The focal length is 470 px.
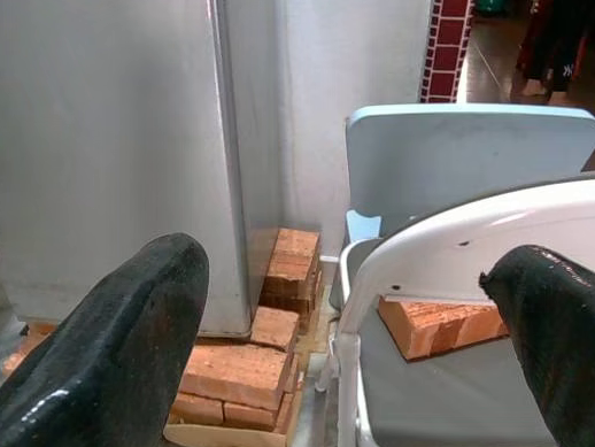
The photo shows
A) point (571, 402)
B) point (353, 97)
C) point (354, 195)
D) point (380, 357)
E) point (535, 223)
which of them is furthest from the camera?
point (353, 97)

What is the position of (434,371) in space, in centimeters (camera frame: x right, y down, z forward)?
(15.7, 17.0, 52.6)

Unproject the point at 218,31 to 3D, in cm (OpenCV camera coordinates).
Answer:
(-9.5, -23.2, 57.3)

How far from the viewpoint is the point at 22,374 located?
2.37 inches

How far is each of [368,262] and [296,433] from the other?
0.679 metres

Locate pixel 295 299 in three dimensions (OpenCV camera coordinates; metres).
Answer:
(-0.004, 0.168, 1.035)

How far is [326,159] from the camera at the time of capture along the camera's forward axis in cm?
109.3

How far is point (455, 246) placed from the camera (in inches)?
11.77

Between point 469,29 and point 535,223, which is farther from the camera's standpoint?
point 469,29

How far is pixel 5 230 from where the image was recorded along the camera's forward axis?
30.37 inches

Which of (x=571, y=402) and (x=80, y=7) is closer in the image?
(x=571, y=402)

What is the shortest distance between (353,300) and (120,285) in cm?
32.2

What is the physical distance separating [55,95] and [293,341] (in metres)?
0.565

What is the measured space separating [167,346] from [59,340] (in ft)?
0.062

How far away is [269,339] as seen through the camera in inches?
33.55

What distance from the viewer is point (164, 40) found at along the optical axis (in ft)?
1.877

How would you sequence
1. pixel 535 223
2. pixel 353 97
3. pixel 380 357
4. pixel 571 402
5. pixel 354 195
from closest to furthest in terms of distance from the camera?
pixel 571 402, pixel 535 223, pixel 380 357, pixel 354 195, pixel 353 97

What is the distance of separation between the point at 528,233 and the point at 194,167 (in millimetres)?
486

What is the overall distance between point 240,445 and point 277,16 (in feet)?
2.701

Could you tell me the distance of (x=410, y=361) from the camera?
0.539 meters

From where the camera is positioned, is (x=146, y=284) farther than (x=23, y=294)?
No

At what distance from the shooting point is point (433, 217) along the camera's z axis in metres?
0.295

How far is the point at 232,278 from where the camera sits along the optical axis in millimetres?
768
